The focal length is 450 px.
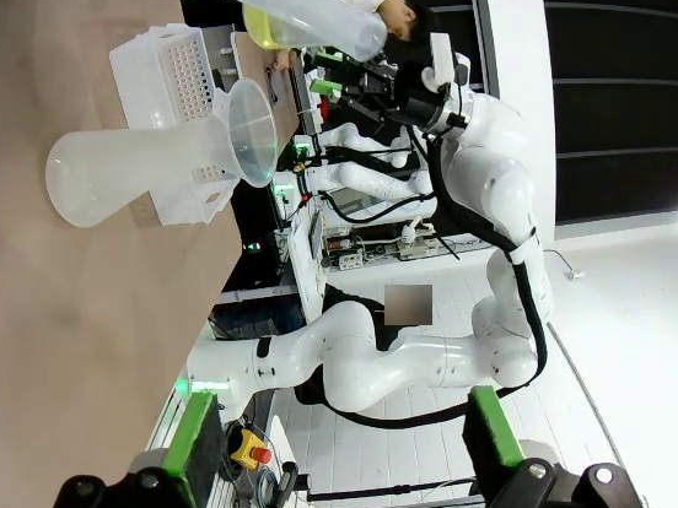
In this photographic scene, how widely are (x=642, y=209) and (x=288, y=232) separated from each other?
4499 mm

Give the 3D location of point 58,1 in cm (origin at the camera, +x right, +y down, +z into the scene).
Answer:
(-32.4, -29.7, 38.3)

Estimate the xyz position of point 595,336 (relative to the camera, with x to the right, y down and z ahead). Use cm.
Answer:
(207.3, 64.9, 314.7)

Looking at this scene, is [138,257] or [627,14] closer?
[138,257]

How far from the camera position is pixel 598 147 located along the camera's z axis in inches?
159.58

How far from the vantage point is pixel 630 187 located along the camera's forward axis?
13.933ft

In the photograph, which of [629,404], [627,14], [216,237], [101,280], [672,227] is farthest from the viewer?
[672,227]

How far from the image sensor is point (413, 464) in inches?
102.40

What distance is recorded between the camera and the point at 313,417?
3115 mm

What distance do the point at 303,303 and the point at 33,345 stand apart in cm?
177.2

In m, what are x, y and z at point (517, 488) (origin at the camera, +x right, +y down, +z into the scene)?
(0.040, 0.052, 0.083)

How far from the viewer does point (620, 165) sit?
412.7 centimetres

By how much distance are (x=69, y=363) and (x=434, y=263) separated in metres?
4.565

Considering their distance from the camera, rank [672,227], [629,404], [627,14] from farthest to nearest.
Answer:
[672,227] > [627,14] > [629,404]

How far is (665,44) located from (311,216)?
427.6 centimetres

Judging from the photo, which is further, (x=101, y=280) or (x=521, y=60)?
(x=521, y=60)

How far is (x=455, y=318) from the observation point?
3883 mm

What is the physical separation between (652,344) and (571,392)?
2.900 ft

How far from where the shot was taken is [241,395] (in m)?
0.879

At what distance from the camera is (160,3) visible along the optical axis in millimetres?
671

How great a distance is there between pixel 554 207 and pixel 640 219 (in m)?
1.217

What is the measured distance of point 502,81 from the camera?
3.775 meters

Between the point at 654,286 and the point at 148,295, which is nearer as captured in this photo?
the point at 148,295
